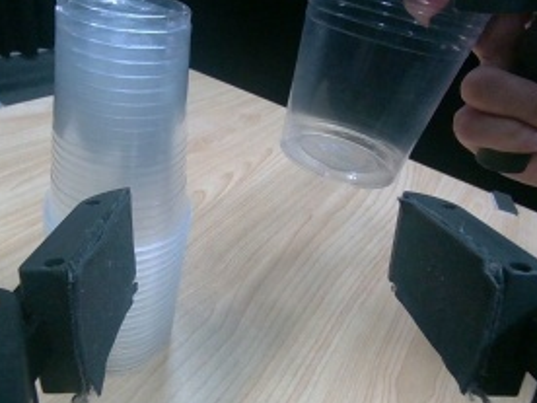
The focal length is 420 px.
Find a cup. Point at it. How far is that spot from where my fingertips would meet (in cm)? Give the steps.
Where the fingertips would meet: pixel (261, 234), depth ≈ 11.4 cm
Cup: pixel (382, 59), depth ≈ 13.1 cm
Forward = object depth − fingertip depth = 13.1 − 11.4 = 1.7 cm
Right of the fingertips ≈ 3.9 cm
Down from the fingertips ≈ -5.3 cm
Straight-line distance = √(forward² + right² + down²) = √(1.7² + 3.9² + (-5.3)²) = 6.8 cm
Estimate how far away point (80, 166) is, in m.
0.168
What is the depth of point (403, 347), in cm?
28.5
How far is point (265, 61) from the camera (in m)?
1.271
